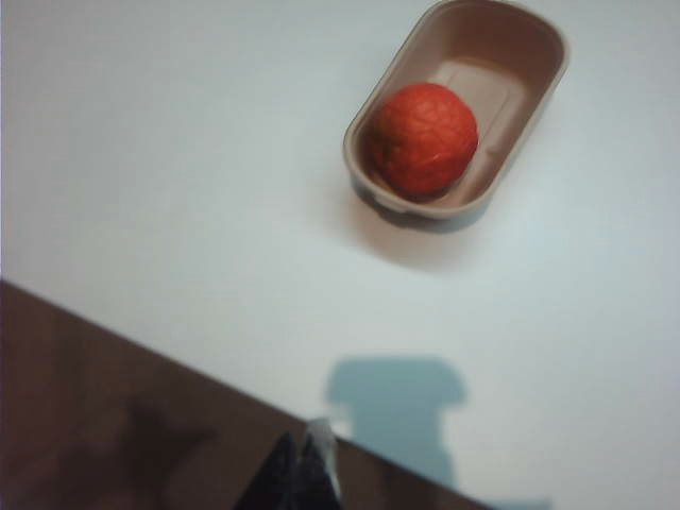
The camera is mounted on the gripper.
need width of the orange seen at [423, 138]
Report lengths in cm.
7.3 cm
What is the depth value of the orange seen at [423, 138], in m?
0.309 m
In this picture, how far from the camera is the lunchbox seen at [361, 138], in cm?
34.5 cm
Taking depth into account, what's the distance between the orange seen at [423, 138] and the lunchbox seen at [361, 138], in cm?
5.3 cm
